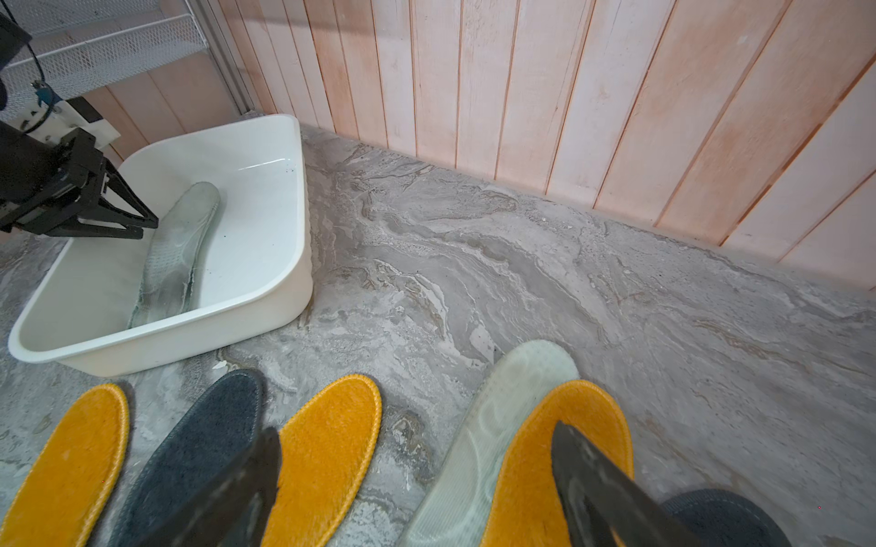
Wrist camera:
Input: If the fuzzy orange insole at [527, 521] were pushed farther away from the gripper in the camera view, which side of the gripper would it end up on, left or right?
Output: right
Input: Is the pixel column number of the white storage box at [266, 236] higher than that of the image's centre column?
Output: no
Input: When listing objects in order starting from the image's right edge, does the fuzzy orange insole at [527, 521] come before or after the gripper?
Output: before
